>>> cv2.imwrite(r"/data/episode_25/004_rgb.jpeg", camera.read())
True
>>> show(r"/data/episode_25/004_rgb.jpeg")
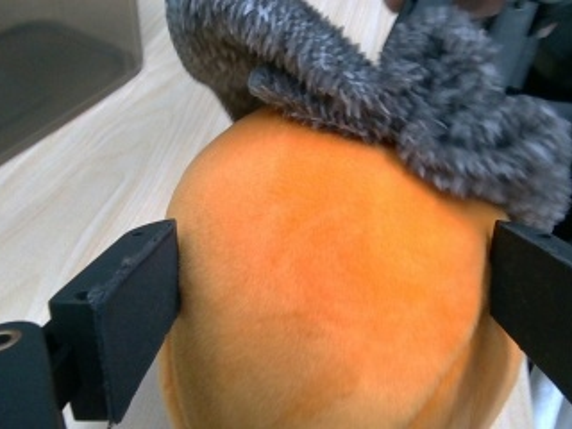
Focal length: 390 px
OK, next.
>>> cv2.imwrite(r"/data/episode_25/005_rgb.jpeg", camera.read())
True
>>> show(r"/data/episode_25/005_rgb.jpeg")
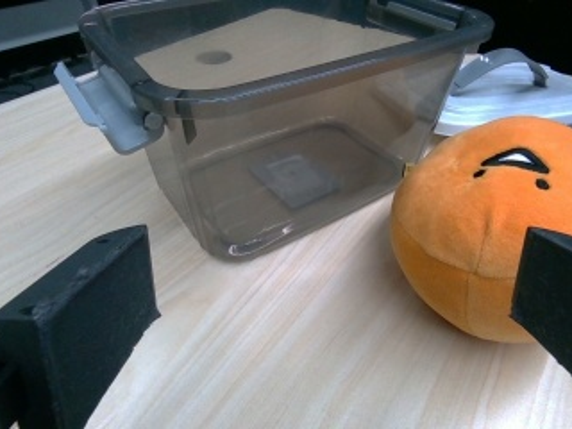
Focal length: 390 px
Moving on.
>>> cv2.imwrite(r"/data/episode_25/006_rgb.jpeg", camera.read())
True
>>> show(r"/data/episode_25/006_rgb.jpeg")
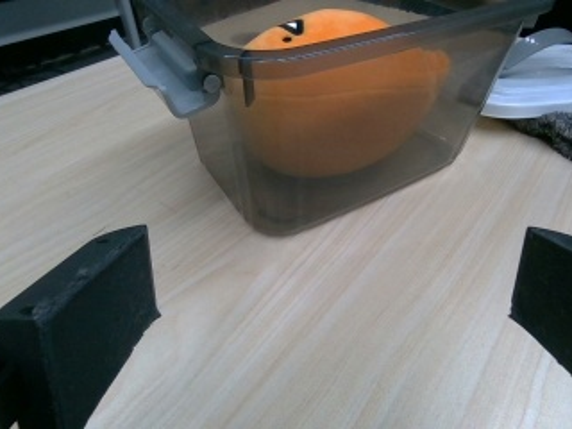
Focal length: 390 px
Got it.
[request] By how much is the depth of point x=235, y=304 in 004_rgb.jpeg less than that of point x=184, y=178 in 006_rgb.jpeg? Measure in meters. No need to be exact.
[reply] 0.22 m
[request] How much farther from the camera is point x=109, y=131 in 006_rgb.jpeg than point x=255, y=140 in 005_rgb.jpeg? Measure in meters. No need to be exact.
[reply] 0.16 m
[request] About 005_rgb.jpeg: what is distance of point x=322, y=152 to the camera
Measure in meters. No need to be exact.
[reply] Around 0.23 m
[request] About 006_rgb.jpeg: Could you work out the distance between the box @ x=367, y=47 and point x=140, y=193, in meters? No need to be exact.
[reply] Around 0.20 m
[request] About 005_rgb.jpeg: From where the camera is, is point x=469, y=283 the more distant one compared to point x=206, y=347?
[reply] No
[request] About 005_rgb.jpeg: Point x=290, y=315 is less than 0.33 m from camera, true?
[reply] Yes
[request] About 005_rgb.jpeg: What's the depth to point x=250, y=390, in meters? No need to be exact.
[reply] Around 0.20 m
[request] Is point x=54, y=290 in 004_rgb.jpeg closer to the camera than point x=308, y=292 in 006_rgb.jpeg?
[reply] Yes
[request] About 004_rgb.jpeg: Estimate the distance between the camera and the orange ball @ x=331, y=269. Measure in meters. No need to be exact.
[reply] Around 0.08 m
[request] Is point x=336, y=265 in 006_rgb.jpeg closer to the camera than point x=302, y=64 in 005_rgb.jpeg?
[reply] Yes
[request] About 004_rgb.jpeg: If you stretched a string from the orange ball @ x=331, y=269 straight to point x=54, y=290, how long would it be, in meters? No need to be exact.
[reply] Around 0.16 m
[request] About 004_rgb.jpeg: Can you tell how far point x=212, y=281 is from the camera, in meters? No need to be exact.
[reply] Around 0.09 m
